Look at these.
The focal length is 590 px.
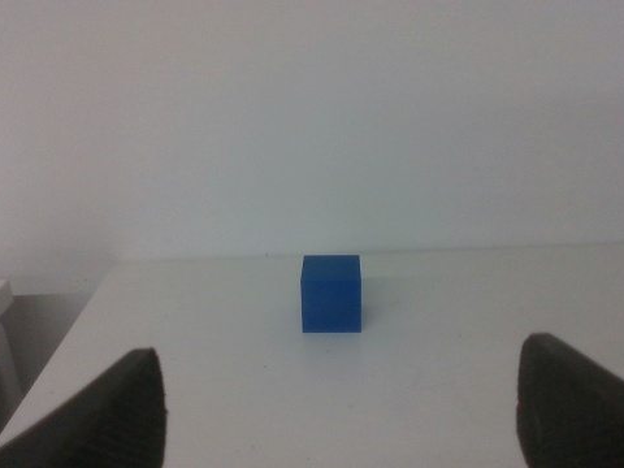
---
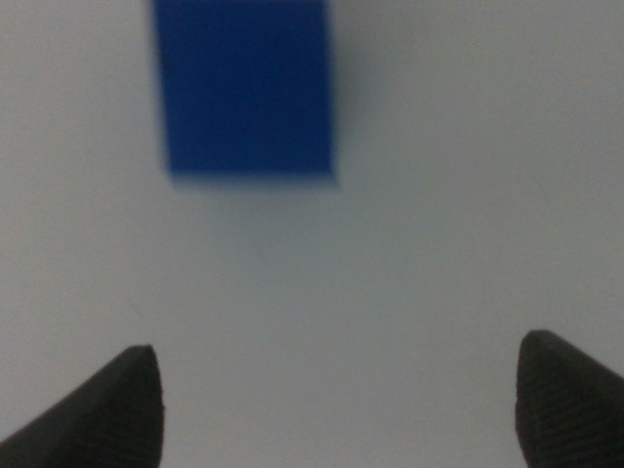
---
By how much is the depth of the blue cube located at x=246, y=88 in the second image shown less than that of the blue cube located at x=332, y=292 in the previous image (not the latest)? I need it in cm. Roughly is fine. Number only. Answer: 32
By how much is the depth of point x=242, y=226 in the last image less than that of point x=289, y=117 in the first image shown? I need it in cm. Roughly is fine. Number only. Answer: 37
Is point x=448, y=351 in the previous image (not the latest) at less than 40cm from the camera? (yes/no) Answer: no
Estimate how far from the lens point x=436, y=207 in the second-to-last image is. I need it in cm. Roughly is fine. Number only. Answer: 62
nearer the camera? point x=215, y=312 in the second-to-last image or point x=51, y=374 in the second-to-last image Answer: point x=51, y=374 in the second-to-last image
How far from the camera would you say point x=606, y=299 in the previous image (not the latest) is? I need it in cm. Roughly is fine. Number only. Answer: 54
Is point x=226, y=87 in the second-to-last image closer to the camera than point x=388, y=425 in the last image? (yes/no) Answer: no
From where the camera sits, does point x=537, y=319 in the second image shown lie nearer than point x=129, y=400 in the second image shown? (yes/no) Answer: no
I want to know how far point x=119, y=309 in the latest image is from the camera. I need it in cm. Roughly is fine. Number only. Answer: 22
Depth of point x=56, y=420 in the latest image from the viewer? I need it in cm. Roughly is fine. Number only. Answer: 9
